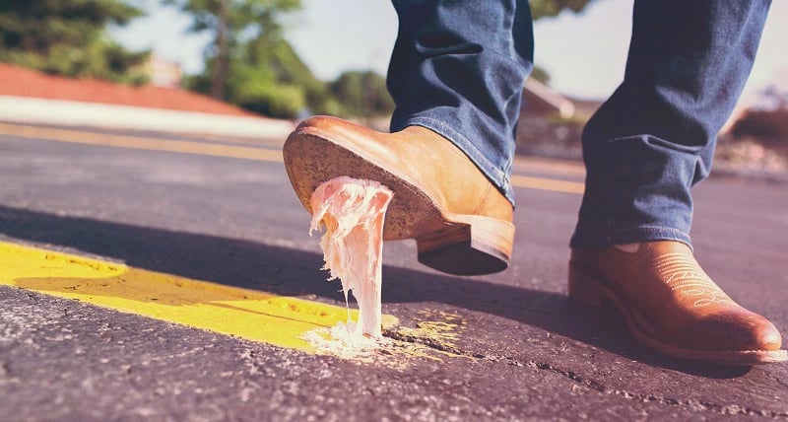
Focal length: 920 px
Measured along its longest side, the gum blob on road is about 0.15 m.
In reality, the brown leather shoe at (416,185) is 0.11 m wide.
The span of the shoe heel at (468,246) from edge to edge is 0.06 m.
The estimated depth of the shoe heel at (468,246) from the camera is 0.92 m.
